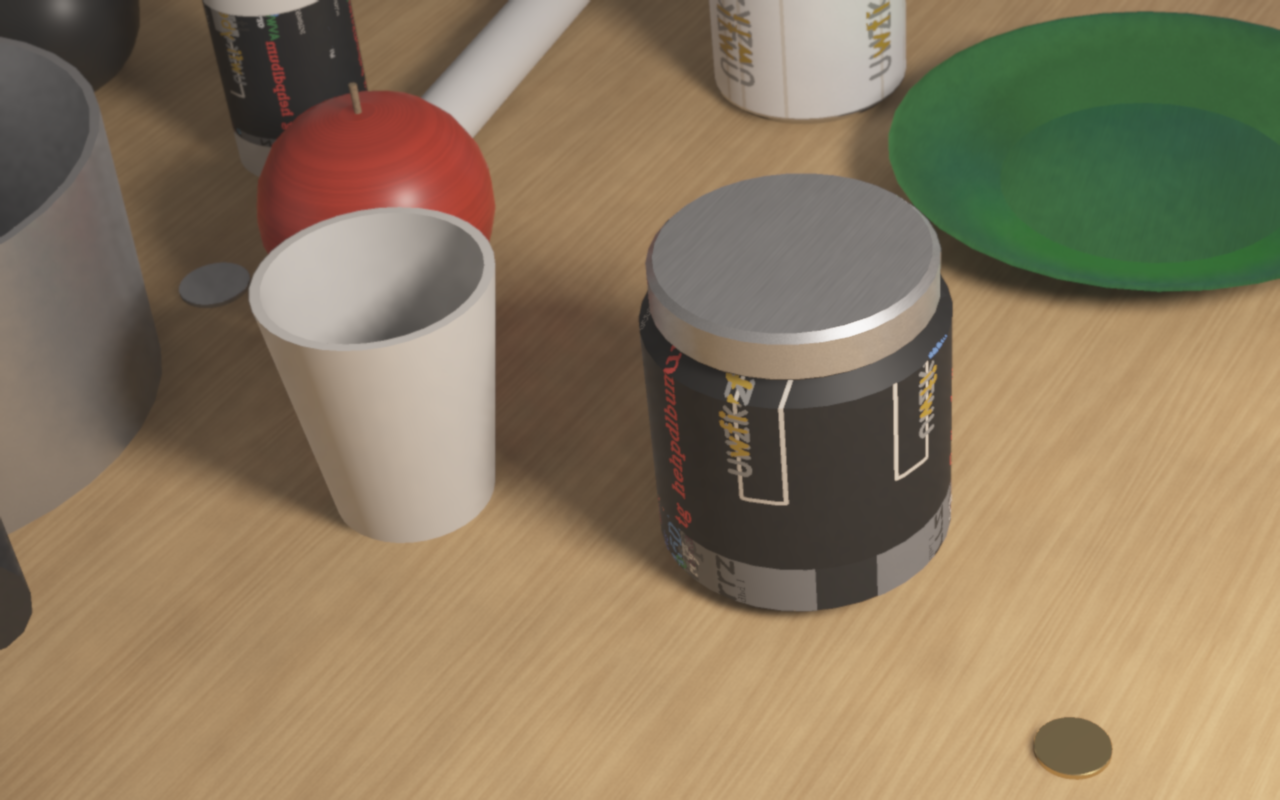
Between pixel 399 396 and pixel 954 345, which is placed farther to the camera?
pixel 954 345

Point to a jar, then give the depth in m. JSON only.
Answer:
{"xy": [799, 390], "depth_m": 0.531}

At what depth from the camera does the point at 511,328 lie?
70.1 centimetres

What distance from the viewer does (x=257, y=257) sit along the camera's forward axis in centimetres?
74.9

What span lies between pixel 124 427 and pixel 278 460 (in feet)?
0.17

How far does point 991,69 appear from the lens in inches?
30.50

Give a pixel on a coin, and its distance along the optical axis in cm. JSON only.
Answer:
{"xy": [214, 285], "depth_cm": 73.3}

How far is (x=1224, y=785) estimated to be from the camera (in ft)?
1.72

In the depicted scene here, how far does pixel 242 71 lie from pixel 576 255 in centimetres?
14.4

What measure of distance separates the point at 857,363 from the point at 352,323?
17.5 cm

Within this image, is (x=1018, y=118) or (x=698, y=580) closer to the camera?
(x=698, y=580)

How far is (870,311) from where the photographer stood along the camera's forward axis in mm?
527

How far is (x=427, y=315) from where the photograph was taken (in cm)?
63.1

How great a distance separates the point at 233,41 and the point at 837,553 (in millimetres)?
326

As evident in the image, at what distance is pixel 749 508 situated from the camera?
0.56m

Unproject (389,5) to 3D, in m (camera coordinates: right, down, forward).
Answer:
(-0.108, -0.170, 0.892)

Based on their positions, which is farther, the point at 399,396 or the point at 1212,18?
the point at 1212,18

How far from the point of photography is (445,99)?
776 mm

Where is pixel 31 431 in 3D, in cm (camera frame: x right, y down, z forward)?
(-18.4, 1.0, 62.8)
